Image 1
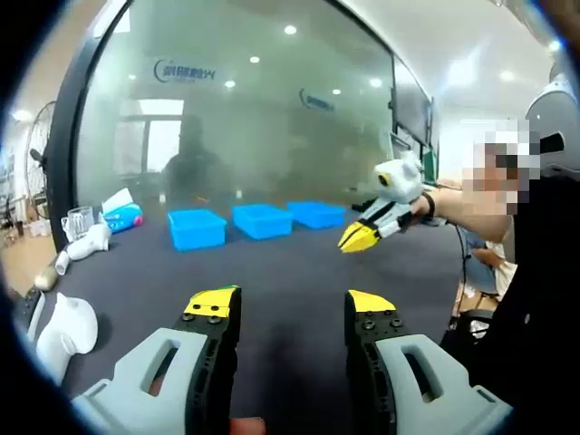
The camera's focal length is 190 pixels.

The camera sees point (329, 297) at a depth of 24.0 centimetres.
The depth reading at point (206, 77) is 51.5 centimetres.
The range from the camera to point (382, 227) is 27.6 centimetres.
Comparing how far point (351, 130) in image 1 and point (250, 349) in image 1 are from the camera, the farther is point (351, 130) in image 1.
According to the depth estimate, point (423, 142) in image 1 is 96.5 centimetres from the camera.
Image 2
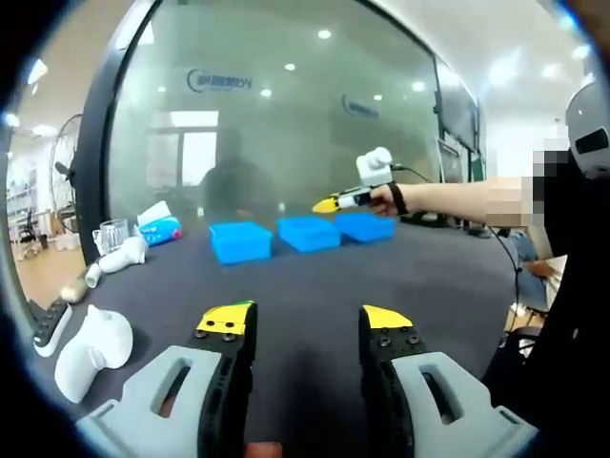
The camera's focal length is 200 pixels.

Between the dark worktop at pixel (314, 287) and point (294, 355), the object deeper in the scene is the dark worktop at pixel (314, 287).
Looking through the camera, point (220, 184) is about 60.8 centimetres away.
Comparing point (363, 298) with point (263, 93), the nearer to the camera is point (363, 298).
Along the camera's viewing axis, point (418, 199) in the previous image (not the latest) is 28.0 centimetres out.
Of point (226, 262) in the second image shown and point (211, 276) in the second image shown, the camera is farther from point (226, 262) in the second image shown.
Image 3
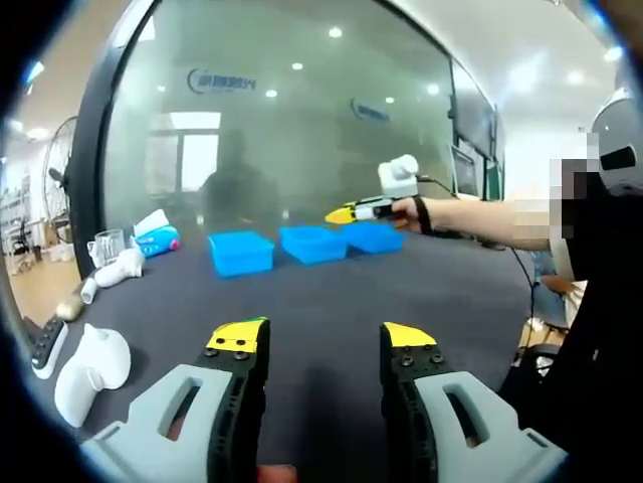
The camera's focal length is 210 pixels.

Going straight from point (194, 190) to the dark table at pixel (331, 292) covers 50.8 centimetres.
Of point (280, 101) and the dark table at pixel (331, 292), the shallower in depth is the dark table at pixel (331, 292).
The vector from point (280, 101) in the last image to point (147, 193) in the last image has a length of 52.8 centimetres.
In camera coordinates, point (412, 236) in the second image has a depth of 60.7 centimetres.
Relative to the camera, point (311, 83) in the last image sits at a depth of 65.9 centimetres.
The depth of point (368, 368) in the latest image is 17.6 centimetres.
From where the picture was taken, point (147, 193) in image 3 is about 45.5 centimetres away.
